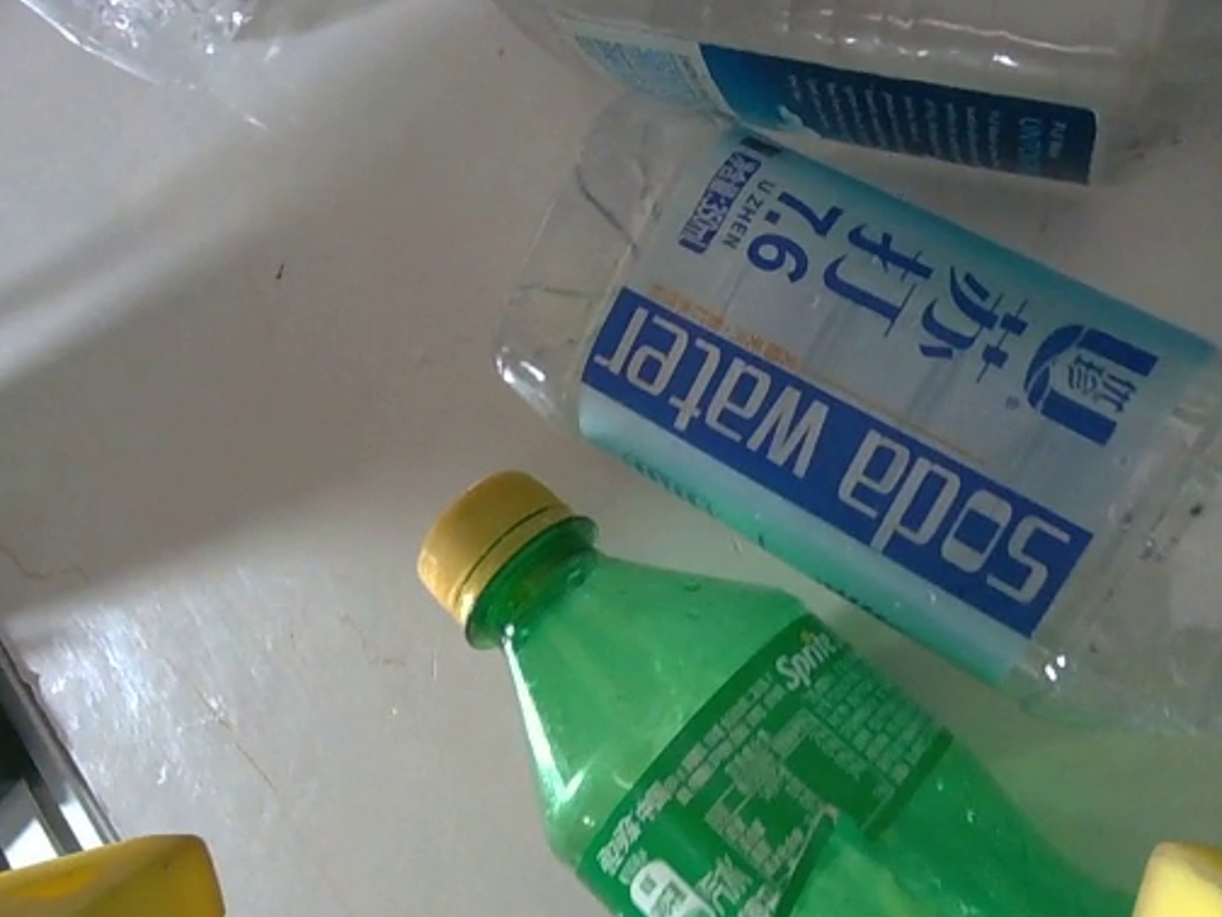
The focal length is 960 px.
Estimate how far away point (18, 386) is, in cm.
28.0
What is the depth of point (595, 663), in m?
0.16
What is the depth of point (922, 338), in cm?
12.8
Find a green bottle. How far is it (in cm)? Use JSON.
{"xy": [774, 818], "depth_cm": 13.5}
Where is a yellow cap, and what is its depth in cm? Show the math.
Position in the image: (478, 534)
Edge pixels: (431, 591), (539, 485)
Apparent size = √((539 - 431)² + (591 - 485)²) = 151 px
Real size ≈ 2.7 cm
Distance = focal length × real size / apparent size = 960 × 2.7 / 151 = 17.2 cm
